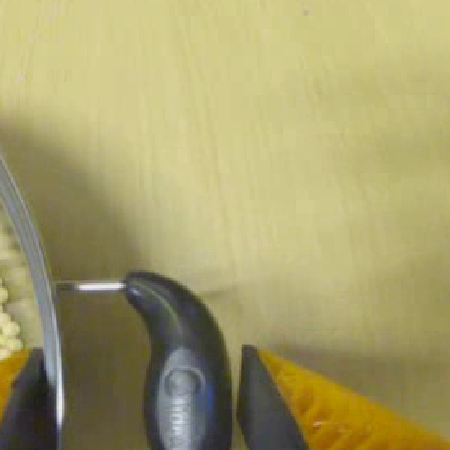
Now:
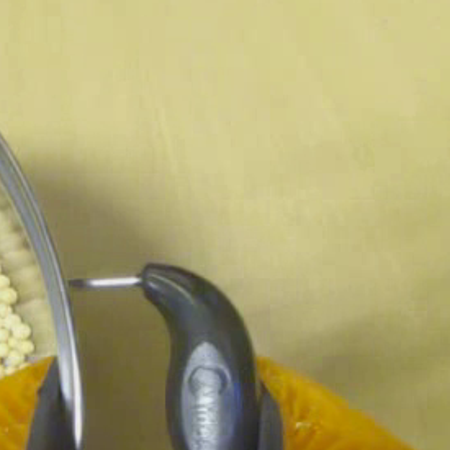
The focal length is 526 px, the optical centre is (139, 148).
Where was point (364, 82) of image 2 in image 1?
[238, 102]
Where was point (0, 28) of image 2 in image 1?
out of view
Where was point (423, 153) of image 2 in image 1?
[292, 216]
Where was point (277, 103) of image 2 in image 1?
[111, 123]
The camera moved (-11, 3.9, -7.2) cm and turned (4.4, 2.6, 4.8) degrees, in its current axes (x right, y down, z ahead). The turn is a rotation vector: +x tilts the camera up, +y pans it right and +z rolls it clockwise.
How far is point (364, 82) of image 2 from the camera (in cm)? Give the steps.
In image 1: (238, 102)
Lens distortion: too large to triangulate
Depth by eye ≈ 31.3 cm
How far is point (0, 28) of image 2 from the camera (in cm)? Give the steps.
In image 1: out of view, so can't triangulate
Depth by eye ≈ 41.4 cm
